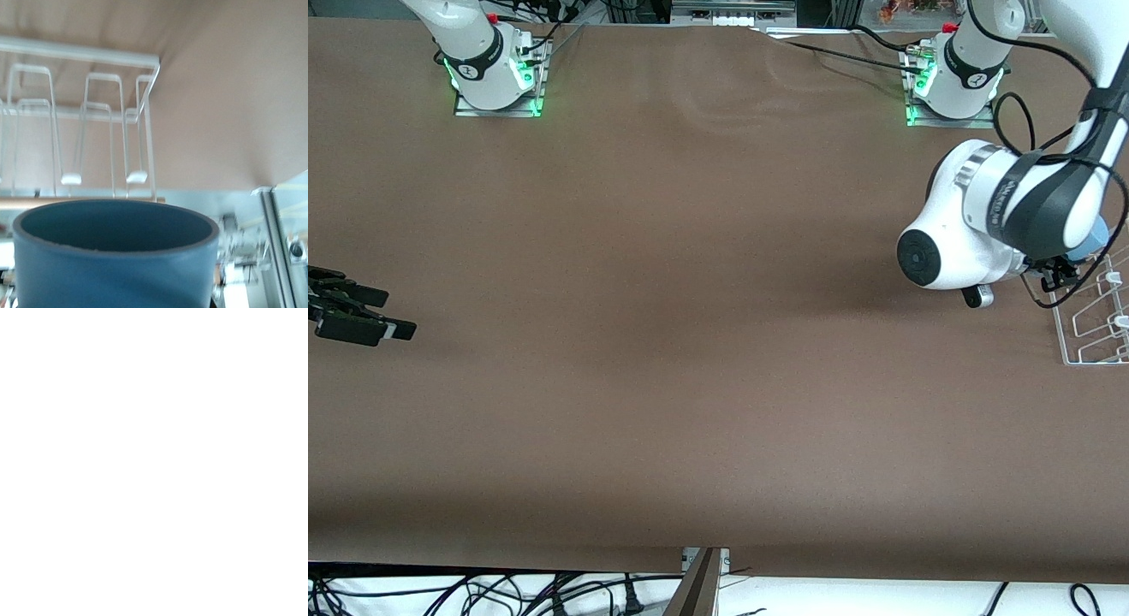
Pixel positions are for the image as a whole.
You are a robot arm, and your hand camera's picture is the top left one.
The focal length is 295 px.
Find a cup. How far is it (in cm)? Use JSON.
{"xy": [114, 281], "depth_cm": 7.9}
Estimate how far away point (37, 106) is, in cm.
42.7
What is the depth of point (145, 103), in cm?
41.9
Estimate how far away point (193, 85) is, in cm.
42.0
